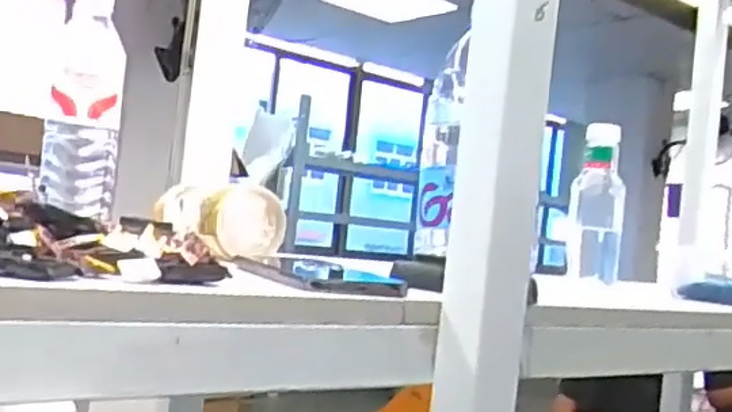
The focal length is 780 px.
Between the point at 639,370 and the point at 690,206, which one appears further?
the point at 639,370

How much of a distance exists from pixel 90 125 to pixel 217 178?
221 millimetres

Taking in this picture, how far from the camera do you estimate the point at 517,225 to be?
49.5 cm

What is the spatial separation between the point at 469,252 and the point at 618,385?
1.30 metres

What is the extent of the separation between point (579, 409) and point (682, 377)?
532mm

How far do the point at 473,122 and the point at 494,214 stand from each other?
62 millimetres

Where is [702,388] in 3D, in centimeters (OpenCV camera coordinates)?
(91.8, 49.7, 212.3)

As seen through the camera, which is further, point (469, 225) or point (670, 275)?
point (670, 275)

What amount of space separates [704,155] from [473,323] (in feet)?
3.25

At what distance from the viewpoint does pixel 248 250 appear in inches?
26.40

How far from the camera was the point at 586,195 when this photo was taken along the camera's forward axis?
36.36 inches

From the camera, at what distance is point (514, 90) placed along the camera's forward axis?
0.48 metres

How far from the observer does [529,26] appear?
0.49m

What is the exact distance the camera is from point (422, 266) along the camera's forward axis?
23.49 inches

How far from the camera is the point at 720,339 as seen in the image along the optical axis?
129.2 cm

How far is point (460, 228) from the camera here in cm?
50.7

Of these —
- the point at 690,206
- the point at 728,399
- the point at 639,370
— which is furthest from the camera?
the point at 728,399

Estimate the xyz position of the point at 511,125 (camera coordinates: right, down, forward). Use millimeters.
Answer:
(91, -50, 487)

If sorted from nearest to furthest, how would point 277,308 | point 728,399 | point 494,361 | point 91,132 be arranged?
point 494,361 < point 91,132 < point 277,308 < point 728,399

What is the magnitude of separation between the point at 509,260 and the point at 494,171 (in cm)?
5.7

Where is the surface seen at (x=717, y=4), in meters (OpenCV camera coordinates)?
(0.600, -0.344, 1.330)

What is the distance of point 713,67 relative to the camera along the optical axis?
1349mm

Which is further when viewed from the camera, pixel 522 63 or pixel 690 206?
pixel 690 206
